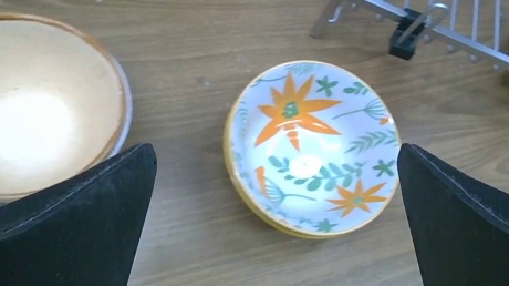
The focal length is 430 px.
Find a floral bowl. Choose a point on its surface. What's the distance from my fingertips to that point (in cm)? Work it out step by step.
Where the fingertips would meet: at (275, 155), depth ≈ 14.9 cm
Floral bowl: at (311, 139), depth ≈ 33.5 cm
Forward = object depth - fingertip depth = 33.5 - 14.9 = 18.6 cm
Right of the fingertips ≈ 2.0 cm
Down from the fingertips ≈ 1.1 cm
Straight-line distance = √(forward² + right² + down²) = √(18.6² + 2.0² + 1.1²) = 18.7 cm
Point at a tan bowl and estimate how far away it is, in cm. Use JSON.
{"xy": [33, 111], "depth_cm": 28.2}
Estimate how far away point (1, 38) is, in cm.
25.6
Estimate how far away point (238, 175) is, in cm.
26.3
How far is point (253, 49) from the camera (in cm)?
37.6
